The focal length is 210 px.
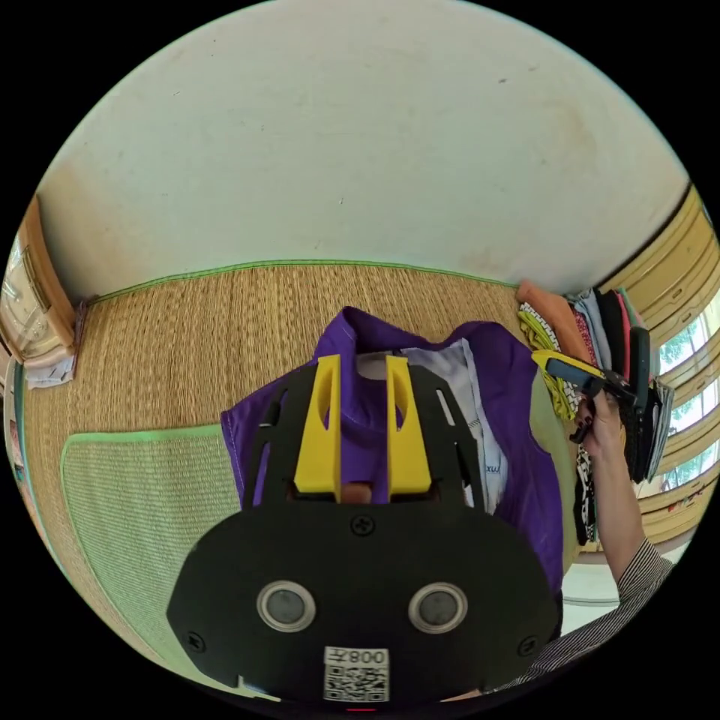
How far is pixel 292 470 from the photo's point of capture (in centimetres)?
6.5

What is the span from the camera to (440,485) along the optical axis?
0.200 ft

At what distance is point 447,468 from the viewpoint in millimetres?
66

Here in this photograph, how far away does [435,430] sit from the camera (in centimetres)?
8.0

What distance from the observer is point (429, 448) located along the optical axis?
0.073 m

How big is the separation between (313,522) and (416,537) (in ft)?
0.092

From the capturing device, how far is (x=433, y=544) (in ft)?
0.136

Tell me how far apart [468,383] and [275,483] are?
0.352m

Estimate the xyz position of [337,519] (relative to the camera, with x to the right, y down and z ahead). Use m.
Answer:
(-0.007, 0.041, 0.048)

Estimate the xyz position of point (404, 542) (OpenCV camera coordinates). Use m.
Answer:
(0.011, 0.046, 0.042)

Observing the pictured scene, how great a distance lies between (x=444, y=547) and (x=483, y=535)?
0.012 meters

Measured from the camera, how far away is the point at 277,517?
47 mm

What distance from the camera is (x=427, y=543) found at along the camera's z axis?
4.2cm

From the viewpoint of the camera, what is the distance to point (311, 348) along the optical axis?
0.274 meters

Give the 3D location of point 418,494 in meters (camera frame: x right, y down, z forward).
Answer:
(0.019, 0.043, 0.062)

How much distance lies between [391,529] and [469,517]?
0.023m
